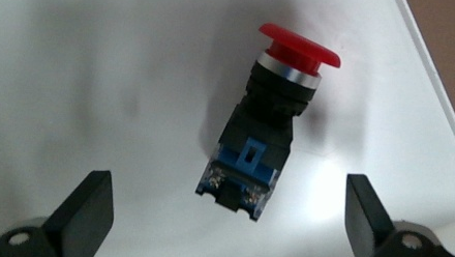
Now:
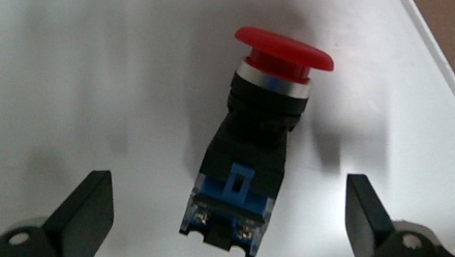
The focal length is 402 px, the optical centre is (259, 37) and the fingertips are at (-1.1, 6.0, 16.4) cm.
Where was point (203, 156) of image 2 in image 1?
[223, 129]
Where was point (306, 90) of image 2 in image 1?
[315, 82]
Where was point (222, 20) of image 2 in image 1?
[245, 16]
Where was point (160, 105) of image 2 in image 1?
[182, 85]
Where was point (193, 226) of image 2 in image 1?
[207, 189]
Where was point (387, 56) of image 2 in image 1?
[385, 61]
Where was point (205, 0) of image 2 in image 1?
out of view
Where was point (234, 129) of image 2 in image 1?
[250, 108]
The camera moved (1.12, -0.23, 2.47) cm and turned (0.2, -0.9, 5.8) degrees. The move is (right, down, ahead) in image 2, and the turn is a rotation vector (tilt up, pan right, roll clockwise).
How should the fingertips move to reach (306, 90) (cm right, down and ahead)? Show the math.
Same point in image 1: (315, 82)
Lens distortion: small
Corrected for the turn = (315, 82) rotated by (-0.2, 0.9, -5.8) degrees = (326, 77)
Disparity in x = 326 − 306 = 20 px
Pixels from centre = 326 − 259 = 67 px
Depth = (focal length × move right − pixels from centre × move ahead) ÷ disparity = (402 × 1.12 − 67 × 2.47) ÷ 20 = (450.24 − 165.49) ÷ 20 = 284.75 ÷ 20 = 14.2 cm
Right of the camera = (x − centre x) × depth ÷ focal length = (306 − 259) × 14.2 ÷ 402 = 1.7 cm
Down from the camera = (y − centre y) × depth ÷ focal length = (90 − 37) × 14.2 ÷ 402 = 1.9 cm
From the fingertips = (right, down, depth) − fingertips = (1.7, 1.9, 14.2) − (-1.1, 6.0, 16.4) = (2.8, -4.1, -2.2) cm
Between the fingers? no
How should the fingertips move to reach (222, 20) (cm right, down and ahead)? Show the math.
Same point in image 1: (245, 16)
Lens distortion: small
Corrected for the turn = (245, 16) rotated by (-0.2, 0.9, -5.8) degrees = (249, 19)
Disparity in x = 249 − 222 = 27 px
Pixels from centre = 249 − 259 = -10 px
Depth = (focal length × move right − pixels from centre × move ahead) ÷ disparity = (402 × 1.12 − (-10) × 2.47) ÷ 27 = (450.24 − (-24.7)) ÷ 27 = 474.94 ÷ 27 = 17.6 cm
Right of the camera = (x − centre x) × depth ÷ focal length = (222 − 259) × 17.6 ÷ 402 = -1.6 cm
Down from the camera = (y − centre y) × depth ÷ focal length = (20 − 37) × 17.6 ÷ 402 = -0.7 cm
From the fingertips = (right, down, depth) − fingertips = (-1.6, -0.7, 17.6) − (-1.1, 6.0, 16.4) = (-0.5, -6.7, 1.2) cm
Between the fingers? no
